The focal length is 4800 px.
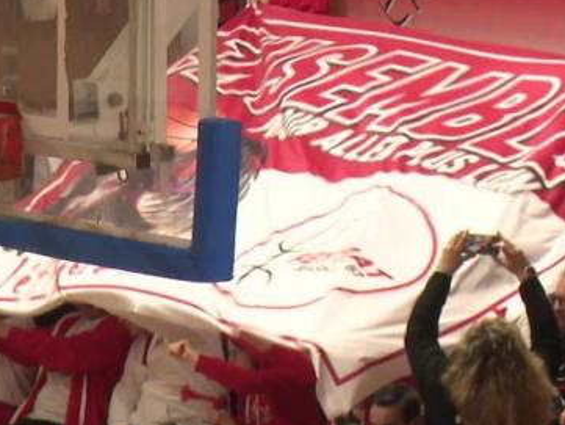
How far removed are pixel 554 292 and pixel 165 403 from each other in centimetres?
189

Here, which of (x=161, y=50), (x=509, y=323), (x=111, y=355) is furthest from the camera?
(x=111, y=355)

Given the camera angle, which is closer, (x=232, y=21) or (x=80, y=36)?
(x=80, y=36)

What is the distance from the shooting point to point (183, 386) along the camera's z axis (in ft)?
61.3

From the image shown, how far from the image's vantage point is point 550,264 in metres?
18.1

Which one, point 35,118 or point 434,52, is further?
point 434,52

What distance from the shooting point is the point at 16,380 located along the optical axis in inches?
797

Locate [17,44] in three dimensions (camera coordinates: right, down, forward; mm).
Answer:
(-736, -466, 13385)

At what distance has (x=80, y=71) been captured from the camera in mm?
13147

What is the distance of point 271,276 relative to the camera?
18.4 metres

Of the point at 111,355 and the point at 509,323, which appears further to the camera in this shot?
the point at 111,355

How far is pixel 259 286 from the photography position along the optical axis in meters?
18.4

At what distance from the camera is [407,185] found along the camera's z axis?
62.0ft

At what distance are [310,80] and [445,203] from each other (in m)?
1.85

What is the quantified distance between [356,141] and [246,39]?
5.68 ft

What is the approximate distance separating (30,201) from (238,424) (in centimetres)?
525

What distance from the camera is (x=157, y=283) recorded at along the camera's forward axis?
18329 mm

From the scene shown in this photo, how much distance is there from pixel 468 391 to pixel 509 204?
10.7 feet

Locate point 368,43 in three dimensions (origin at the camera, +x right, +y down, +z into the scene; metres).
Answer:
(0.37, -0.73, 20.67)

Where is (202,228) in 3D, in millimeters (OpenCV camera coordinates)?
(-210, 41, 12633)

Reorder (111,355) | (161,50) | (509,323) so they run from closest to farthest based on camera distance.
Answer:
(161,50), (509,323), (111,355)

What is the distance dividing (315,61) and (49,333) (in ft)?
6.78

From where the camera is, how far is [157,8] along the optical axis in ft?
42.2
